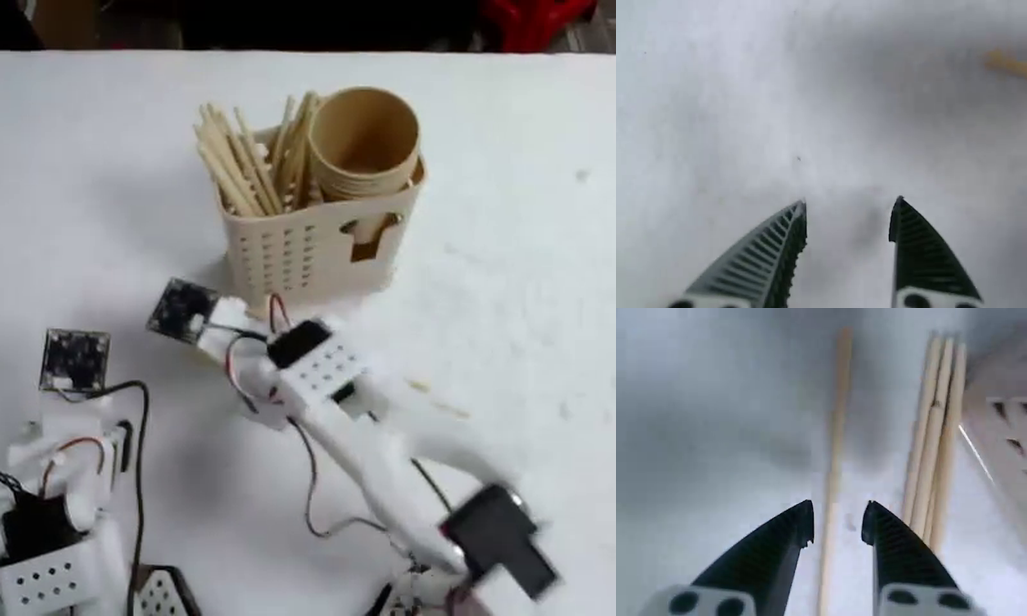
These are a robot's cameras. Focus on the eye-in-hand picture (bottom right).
3D distance between the single chopstick at x=836, y=455 and the spot at pixel x=873, y=448 ... 0.8 in
depth at the single chopstick at x=836, y=455 ... 6.0 in
camera range to the spot at pixel x=682, y=426 ... 5.6 in
camera-to-spot at pixel x=901, y=457 distance ... 6.1 in
estimated 3D distance, the spot at pixel x=682, y=426 to the spot at pixel x=985, y=448 ... 6.1 in
the spot at pixel x=934, y=377 z distance from camera ... 5.8 in
estimated depth of the spot at pixel x=985, y=448 ... 6.0 in
